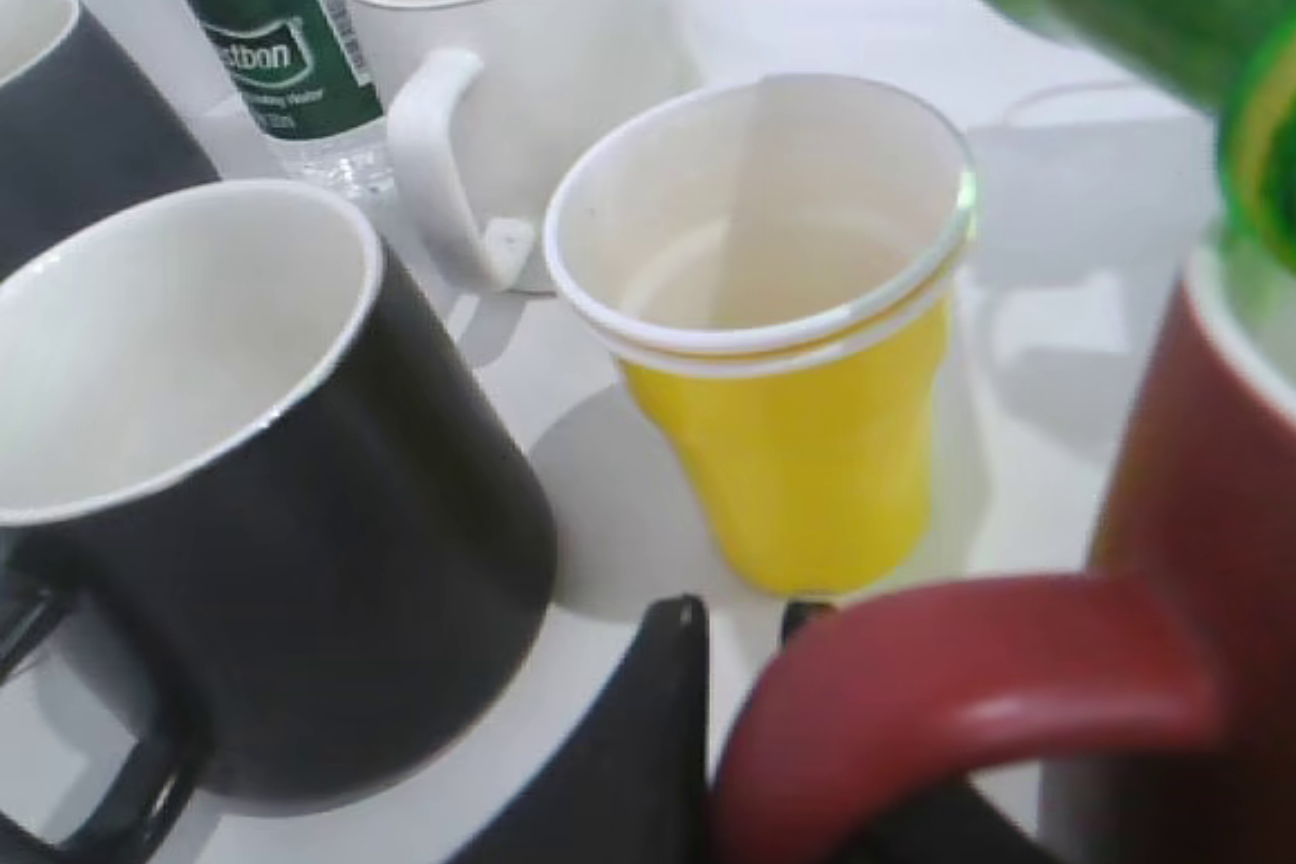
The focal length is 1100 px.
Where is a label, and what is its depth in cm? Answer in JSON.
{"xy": [276, 25], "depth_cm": 32.7}
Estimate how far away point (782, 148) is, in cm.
21.5
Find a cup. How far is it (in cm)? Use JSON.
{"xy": [757, 242], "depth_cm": 22.3}
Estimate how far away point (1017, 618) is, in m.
0.074
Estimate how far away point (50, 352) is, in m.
0.204
